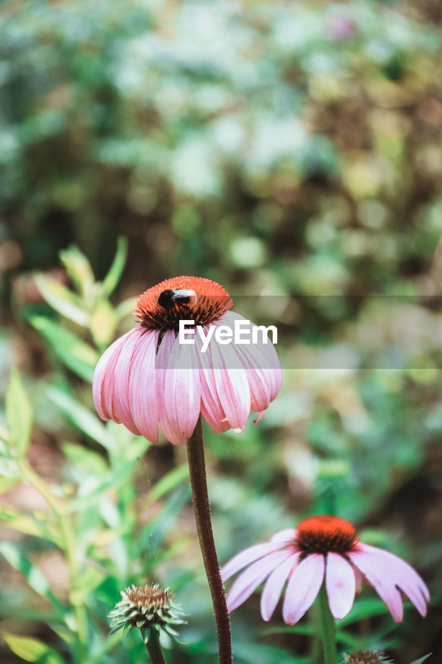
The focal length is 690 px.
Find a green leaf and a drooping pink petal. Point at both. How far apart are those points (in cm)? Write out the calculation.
Green leaf: at (18, 415), depth ≈ 33.6 cm
Drooping pink petal: at (144, 386), depth ≈ 25.1 cm
Gap across the image ≈ 7.4 cm
Depth gap = 33.6 − 25.1 = 8.5 cm
Straight-line distance = √(gap across the image² + depth gap²) = √(7.4² + 8.5²) = 11.3 cm
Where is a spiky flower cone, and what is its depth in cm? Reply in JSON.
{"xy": [146, 611], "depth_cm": 26.1}
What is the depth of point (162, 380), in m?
0.250
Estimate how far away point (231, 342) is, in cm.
26.3
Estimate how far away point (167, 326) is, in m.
0.266
